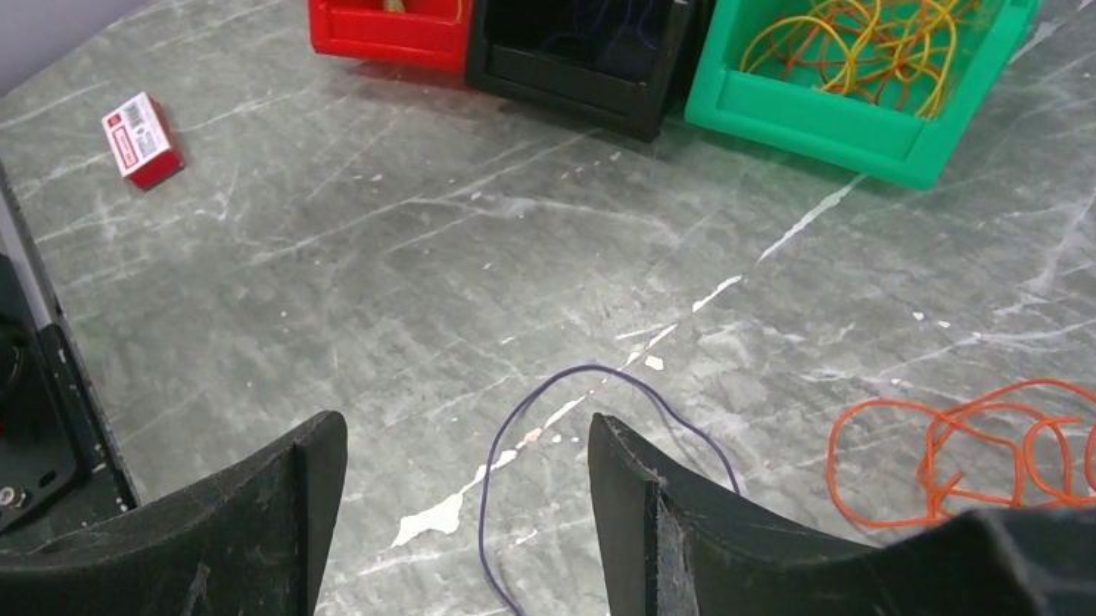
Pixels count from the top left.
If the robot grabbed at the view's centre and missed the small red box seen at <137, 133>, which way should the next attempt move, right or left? left
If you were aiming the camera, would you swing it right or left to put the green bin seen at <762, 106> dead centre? right
